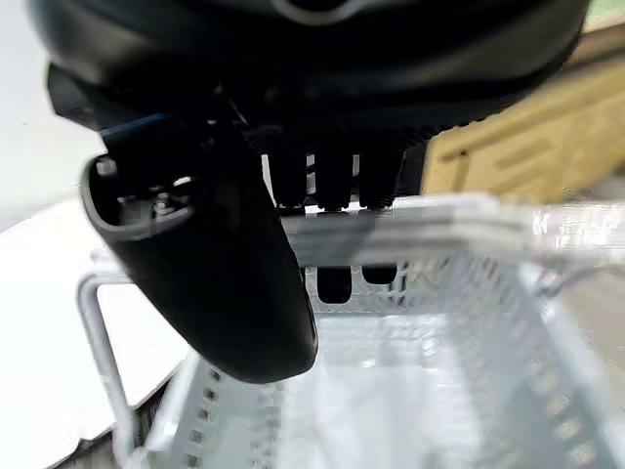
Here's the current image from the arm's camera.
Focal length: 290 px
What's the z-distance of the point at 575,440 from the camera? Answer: about 0.169 m
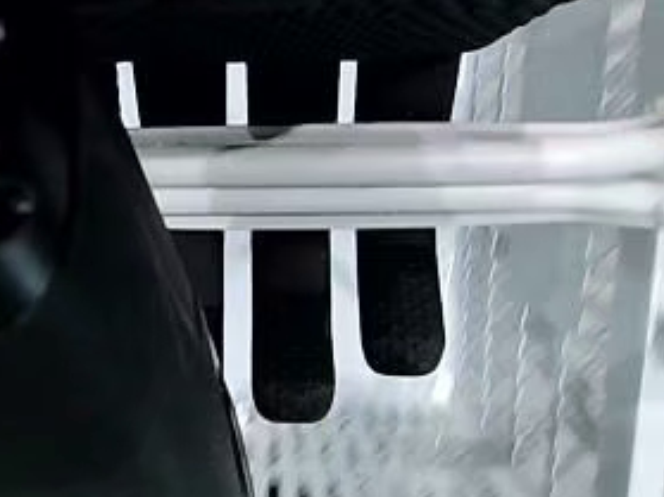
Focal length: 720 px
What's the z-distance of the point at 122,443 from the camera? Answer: about 0.066 m
